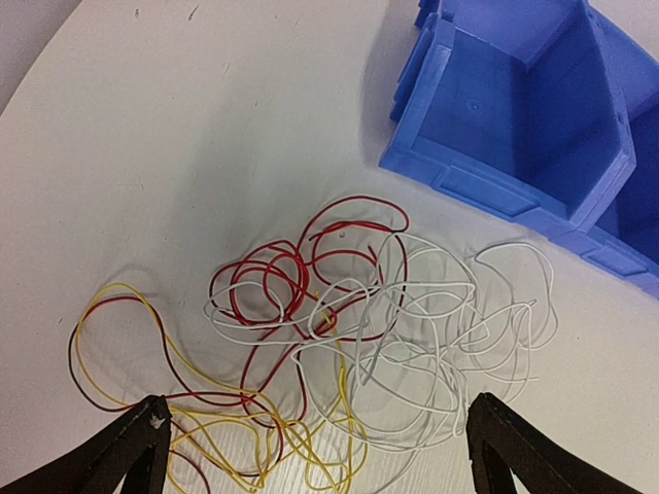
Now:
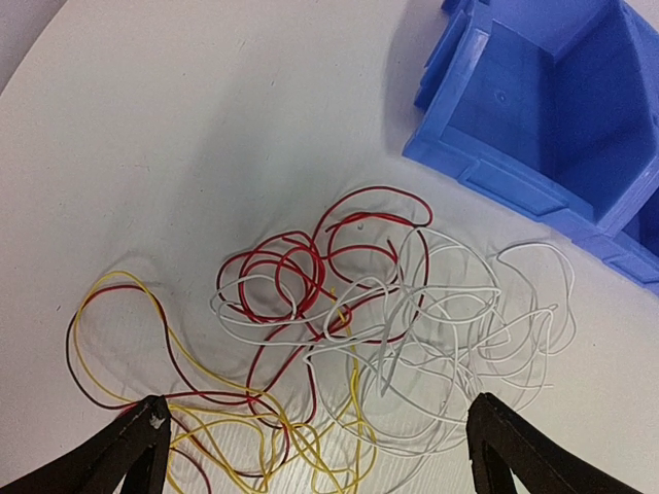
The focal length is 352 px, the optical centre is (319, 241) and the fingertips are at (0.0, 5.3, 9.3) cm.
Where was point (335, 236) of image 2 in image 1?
[318, 244]
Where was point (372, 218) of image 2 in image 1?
[352, 227]
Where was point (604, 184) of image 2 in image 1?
[576, 183]
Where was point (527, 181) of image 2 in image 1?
[498, 184]
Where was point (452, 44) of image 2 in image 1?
[420, 60]
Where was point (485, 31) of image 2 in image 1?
[448, 46]
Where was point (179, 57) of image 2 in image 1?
[169, 80]
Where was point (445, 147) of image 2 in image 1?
[417, 156]
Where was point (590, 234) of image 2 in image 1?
[564, 230]
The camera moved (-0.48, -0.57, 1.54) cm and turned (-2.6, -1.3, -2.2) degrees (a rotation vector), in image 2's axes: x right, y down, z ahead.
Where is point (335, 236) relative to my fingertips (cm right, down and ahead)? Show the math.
In image 1: (318, 244)
Lens distortion: small
Without the rotation = (318, 244) rotated by (2.6, 1.3, 2.2) degrees = (326, 228)
Parallax in x = 326 - 335 = -9 px, too small to triangulate
Depth by eye ≈ 22.2 cm
Right of the camera = (x - centre x) × depth / focal length = (335 - 319) × 22.2 / 352 = 1.0 cm
Down from the camera = (y - centre y) × depth / focal length = (236 - 241) × 22.2 / 352 = -0.3 cm
Offset = (right, down, depth) - fingertips = (1.0, -0.3, 22.2) - (0.0, 5.3, 9.3) = (1.0, -5.6, 12.9) cm
Would closing now pinch that exact spot? no
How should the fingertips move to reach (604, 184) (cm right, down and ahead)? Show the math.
In image 1: (576, 183)
Lens distortion: too large to triangulate
Depth by eye ≈ 18.4 cm
Right of the camera ≈ 19.6 cm
Down from the camera ≈ -3.9 cm
Offset = (right, down, depth) - fingertips = (19.6, -3.9, 18.4) - (0.0, 5.3, 9.3) = (19.6, -9.2, 9.1) cm
Would closing now pinch that exact spot? no
